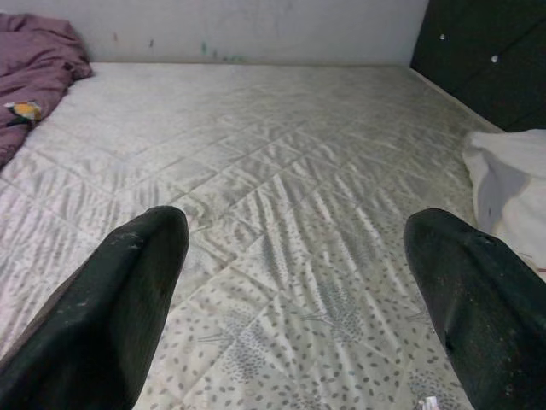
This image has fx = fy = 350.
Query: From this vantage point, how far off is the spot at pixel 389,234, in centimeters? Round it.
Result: 64 cm from the camera.
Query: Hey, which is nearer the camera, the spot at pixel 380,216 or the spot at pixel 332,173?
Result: Looks like the spot at pixel 380,216.
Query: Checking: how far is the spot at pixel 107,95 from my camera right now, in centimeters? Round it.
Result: The camera is 101 cm from the spot at pixel 107,95.
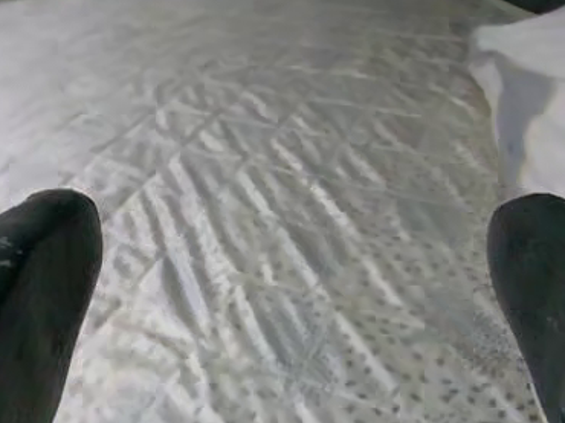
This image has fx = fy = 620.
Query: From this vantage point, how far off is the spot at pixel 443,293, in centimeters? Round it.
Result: 62 cm from the camera.
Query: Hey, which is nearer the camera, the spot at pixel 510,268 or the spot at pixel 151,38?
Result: Looks like the spot at pixel 510,268.
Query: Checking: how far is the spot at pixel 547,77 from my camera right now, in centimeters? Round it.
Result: The camera is 68 cm from the spot at pixel 547,77.
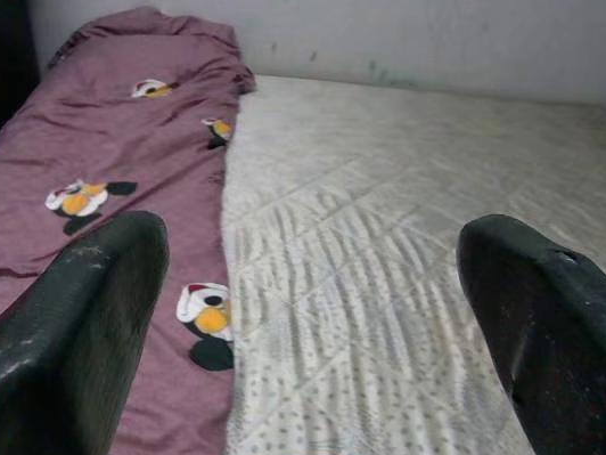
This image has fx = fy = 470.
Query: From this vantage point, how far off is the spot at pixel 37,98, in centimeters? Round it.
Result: 92 cm from the camera.
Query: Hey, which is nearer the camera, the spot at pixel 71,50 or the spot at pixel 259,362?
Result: Looks like the spot at pixel 259,362.
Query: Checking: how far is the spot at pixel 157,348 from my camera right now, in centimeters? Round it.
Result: The camera is 50 cm from the spot at pixel 157,348.
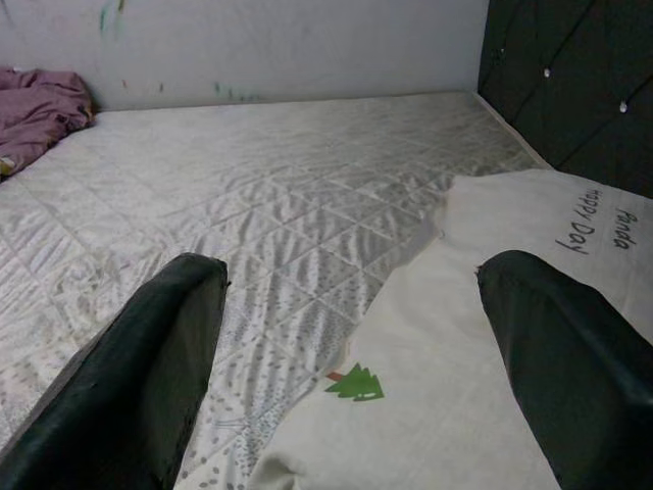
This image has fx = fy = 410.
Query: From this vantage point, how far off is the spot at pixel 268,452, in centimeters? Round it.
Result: 34 cm from the camera.
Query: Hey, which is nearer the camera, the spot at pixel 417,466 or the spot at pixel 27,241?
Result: Looks like the spot at pixel 417,466.
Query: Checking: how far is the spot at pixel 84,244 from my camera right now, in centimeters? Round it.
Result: The camera is 77 cm from the spot at pixel 84,244.
